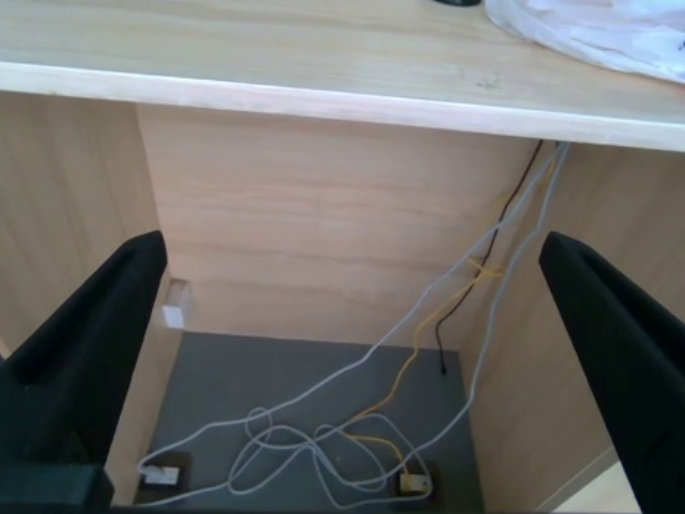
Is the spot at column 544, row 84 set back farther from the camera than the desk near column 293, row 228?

nope

